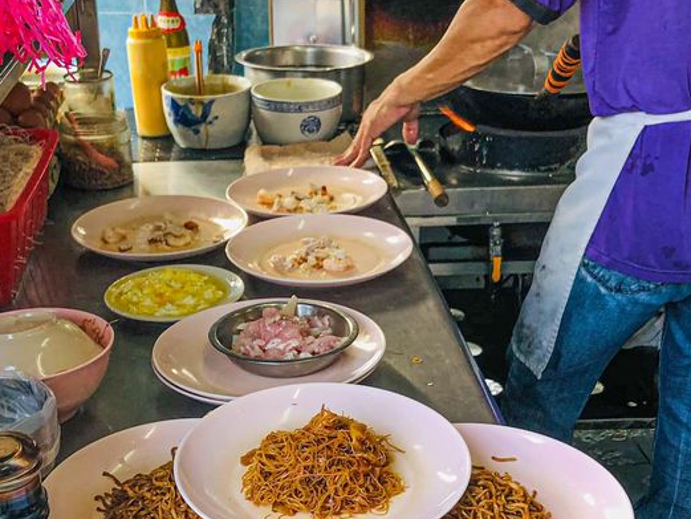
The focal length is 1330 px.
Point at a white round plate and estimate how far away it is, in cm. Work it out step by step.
Pixel: (295, 409)
Endpoints: (175, 467), (470, 465)
Span in pixels = sqrt((470 - 175)^2 + (467 - 465)^2) = 295 px
True span: about 23.6 cm
Depth = focal length * true span / span in pixels = 1330 * 23.6 / 295 = 106.4 cm
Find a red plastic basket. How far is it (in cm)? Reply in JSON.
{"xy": [12, 227], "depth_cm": 140.1}
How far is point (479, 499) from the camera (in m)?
1.041
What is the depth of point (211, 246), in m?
1.592
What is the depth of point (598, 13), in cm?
140.0
